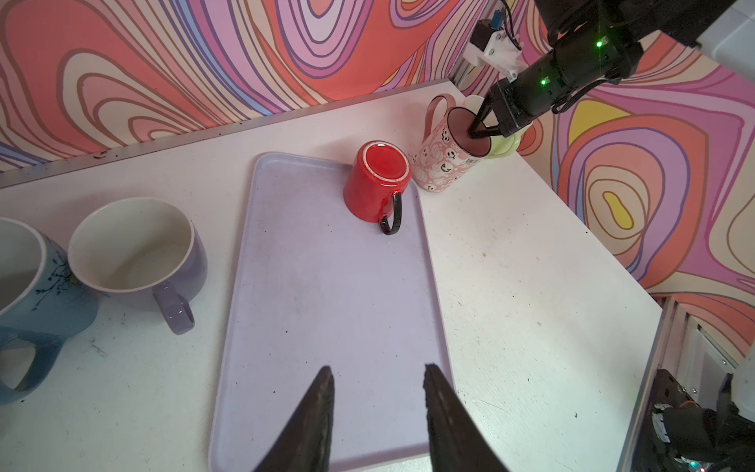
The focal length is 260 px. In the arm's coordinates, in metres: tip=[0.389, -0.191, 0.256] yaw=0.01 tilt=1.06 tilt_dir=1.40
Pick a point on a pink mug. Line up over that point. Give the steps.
Pink mug: pixel (443, 161)
Going straight down, the gripper lands at: (308, 404)
Gap right in the picture ≈ 0.164 m
Gap up in the picture ≈ 0.309 m
Picture right, in the arm's axes = (cos(yaw), sin(yaw)) = (cos(0.01), sin(0.01)) = (1.000, 0.010)
Picture up, in the arm's axes = (-sin(yaw), cos(yaw)) = (-0.010, 1.000)
Move = gap right × picture right + gap up × picture up = 0.164 × (1.000, 0.010) + 0.309 × (-0.010, 1.000) = (0.161, 0.311) m
New position = tip + move = (0.389, -0.191) + (0.161, 0.311) = (0.550, 0.120) m
Length of the move = √(0.161² + 0.311²) = 0.350 m
Lined up already (within 0.02 m)? 0.350 ≥ 0.02, so no
